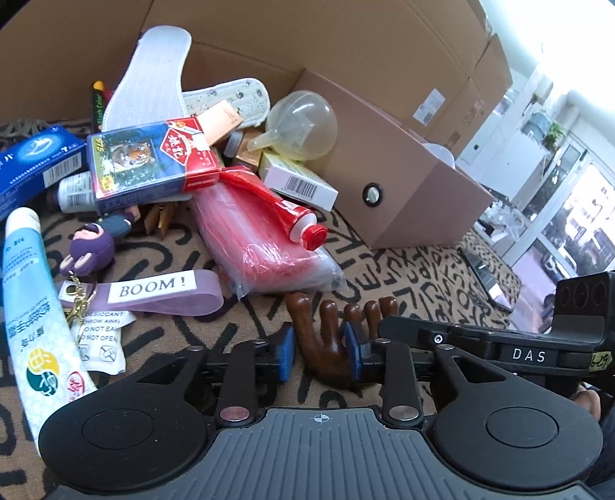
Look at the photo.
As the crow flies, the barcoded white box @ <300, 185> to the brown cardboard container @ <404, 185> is 10.3 cm.
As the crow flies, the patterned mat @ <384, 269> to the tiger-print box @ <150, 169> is 23.0 cm.
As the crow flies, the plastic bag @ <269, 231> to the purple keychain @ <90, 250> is 10.8 cm.
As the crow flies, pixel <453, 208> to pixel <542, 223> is 235.0 cm.
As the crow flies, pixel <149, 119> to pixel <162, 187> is 7.7 cm.
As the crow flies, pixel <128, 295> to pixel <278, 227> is 9.9 cm.
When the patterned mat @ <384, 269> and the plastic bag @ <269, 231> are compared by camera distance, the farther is the patterned mat.
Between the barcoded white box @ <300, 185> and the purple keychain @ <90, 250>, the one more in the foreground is the purple keychain.
